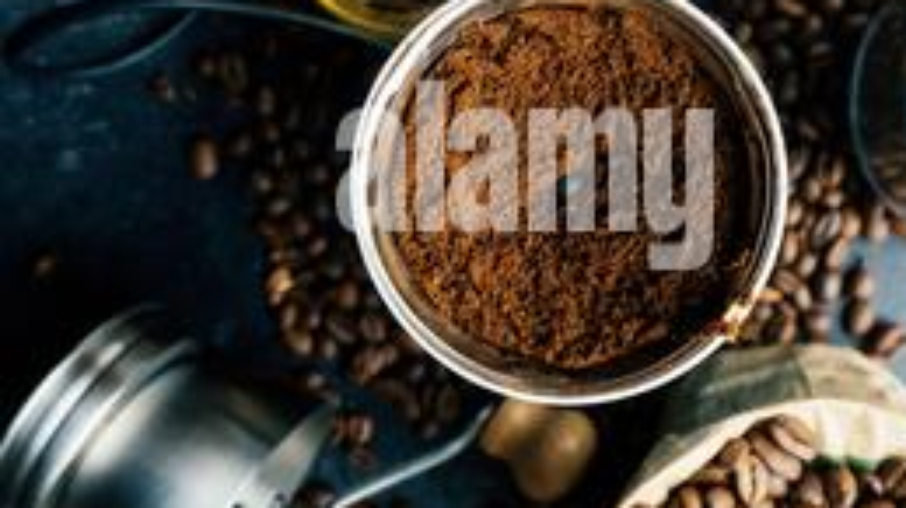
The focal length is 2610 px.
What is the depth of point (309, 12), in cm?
60.6
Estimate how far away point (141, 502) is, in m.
0.560
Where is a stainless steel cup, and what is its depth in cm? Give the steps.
Location: (414, 71)
Opposite edges: (400, 320), (732, 40)
Size in pixels = sqrt((732 - 400)^2 + (320 - 40)^2) = 434 px
Actual size: about 8.6 cm
Depth = focal length * actual size / size in pixels = 2610 * 8.6 / 434 = 51.7 cm
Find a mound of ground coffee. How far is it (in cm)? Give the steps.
Location: (568, 264)
Opposite edges: (571, 369), (582, 5)
Size in pixels = sqrt((582 - 571)^2 + (369 - 5)^2) = 364 px
Actual size: about 7.2 cm
Depth = focal length * actual size / size in pixels = 2610 * 7.2 / 364 = 51.6 cm
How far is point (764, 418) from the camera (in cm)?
54.7
